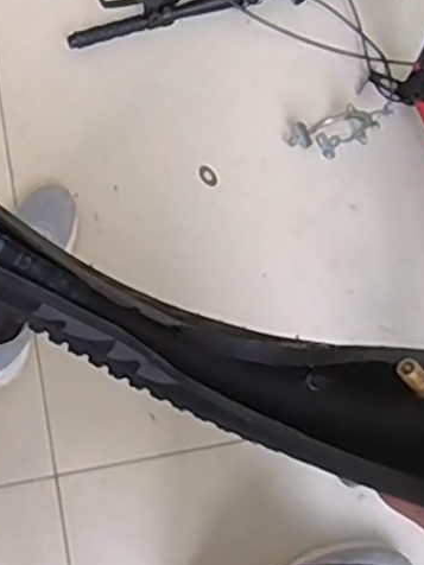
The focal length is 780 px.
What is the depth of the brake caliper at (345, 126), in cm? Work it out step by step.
Edges: (284, 139), (394, 108)
Real span ~ 16.3 cm
Apparent span = sqrt((394 - 284)**2 + (139 - 108)**2) = 114 px
Depth = focal length * real span / apparent span = 780 * 16.3 / 114 = 111.5 cm
